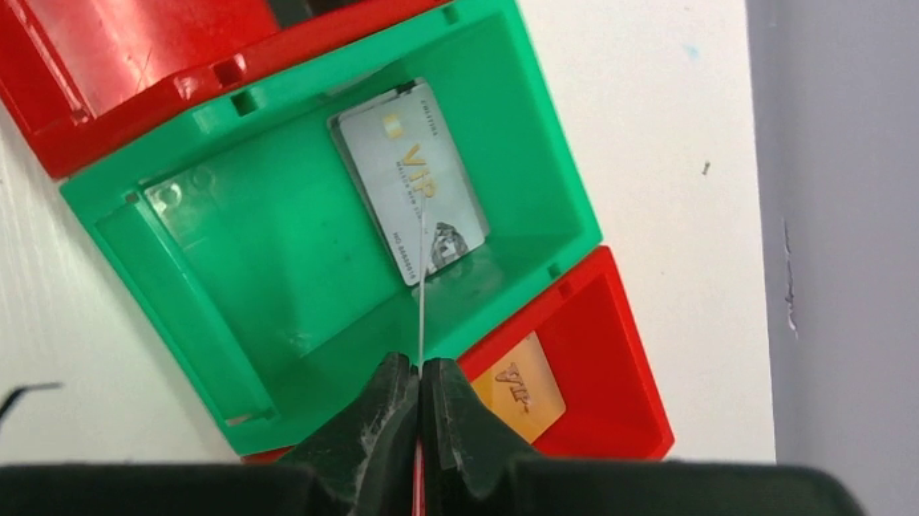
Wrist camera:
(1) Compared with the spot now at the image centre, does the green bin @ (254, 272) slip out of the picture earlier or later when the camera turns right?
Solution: Earlier
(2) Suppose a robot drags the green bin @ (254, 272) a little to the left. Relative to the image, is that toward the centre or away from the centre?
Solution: Away from the centre
